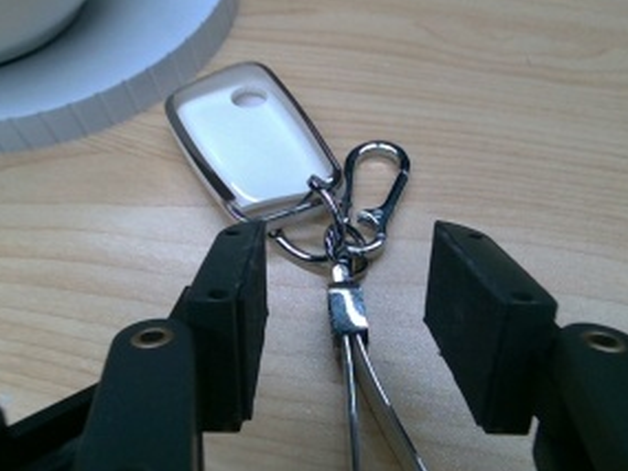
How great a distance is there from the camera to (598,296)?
14.0cm

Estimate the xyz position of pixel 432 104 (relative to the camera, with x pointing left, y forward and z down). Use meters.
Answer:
(-0.045, 0.181, -0.049)

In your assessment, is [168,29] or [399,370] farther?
[168,29]

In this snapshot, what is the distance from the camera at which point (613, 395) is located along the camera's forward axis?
5.7 centimetres

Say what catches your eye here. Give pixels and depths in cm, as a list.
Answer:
- keychain (307, 188): 14.7 cm

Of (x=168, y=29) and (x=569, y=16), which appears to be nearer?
(x=168, y=29)

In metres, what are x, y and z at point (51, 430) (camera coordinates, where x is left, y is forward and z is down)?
(0.036, 0.065, 0.027)

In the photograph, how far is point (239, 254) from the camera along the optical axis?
87 mm

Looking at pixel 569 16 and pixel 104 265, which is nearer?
pixel 104 265

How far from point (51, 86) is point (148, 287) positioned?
0.085 m

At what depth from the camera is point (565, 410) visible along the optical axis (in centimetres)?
6.5

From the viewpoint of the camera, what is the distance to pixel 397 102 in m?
0.181

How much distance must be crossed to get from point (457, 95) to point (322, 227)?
0.256 feet

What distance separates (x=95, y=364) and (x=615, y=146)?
18.4 centimetres

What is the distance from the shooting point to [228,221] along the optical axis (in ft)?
0.511

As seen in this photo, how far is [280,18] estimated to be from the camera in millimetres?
208

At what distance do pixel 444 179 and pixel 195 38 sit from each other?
0.355 ft

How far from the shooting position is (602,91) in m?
0.182
